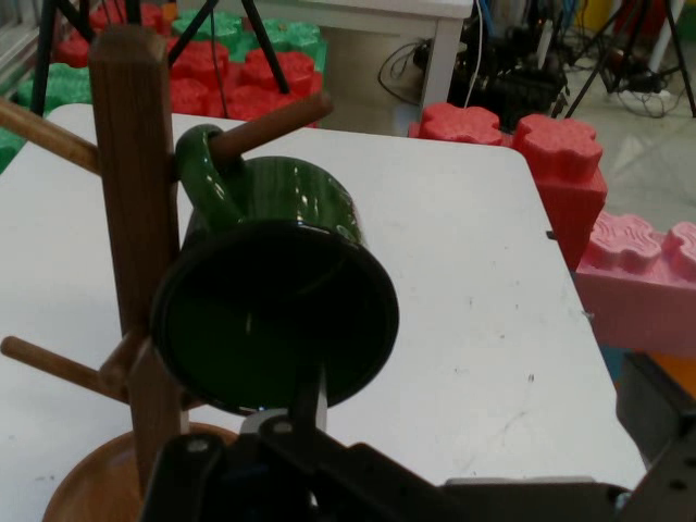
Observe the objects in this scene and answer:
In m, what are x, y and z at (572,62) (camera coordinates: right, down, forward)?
(0.836, -0.740, 2.476)

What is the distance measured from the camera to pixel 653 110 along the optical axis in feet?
8.059

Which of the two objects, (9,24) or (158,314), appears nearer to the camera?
(158,314)

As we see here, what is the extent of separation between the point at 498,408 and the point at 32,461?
0.340 m

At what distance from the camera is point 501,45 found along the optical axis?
2112mm

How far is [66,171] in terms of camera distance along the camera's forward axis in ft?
2.386

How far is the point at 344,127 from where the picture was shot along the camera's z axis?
2.089m

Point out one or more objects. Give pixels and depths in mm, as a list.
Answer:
- green mug [277,305]: 303 mm

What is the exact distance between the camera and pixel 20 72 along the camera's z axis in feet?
3.465

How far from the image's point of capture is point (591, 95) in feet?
8.290

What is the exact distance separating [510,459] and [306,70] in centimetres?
84.4

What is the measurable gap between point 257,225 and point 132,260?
6.0 centimetres

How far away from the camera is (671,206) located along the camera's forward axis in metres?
1.947

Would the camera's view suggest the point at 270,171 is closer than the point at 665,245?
Yes

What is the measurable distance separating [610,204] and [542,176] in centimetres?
104.6

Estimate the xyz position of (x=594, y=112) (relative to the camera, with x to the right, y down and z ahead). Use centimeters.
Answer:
(89.2, -53.8, 240.7)

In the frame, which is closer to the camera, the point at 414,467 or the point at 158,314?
the point at 158,314

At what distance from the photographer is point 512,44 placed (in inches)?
83.99
